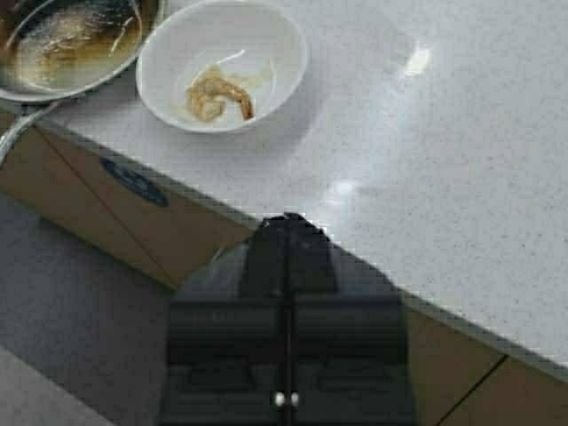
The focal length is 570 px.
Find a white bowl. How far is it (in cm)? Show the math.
Position in the image: (249, 37)
Endpoints: (138, 66), (306, 66)
Span in the image = 306 - 138 = 168 px
True span: about 14.4 cm
Depth = focal length * true span / span in the image = 570 * 14.4 / 168 = 48.9 cm
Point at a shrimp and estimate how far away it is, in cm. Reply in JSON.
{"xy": [204, 102], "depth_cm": 50.8}
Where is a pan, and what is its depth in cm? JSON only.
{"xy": [64, 48], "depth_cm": 55.0}
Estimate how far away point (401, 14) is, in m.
0.545
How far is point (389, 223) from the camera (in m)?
0.455
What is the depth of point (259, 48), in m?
0.523
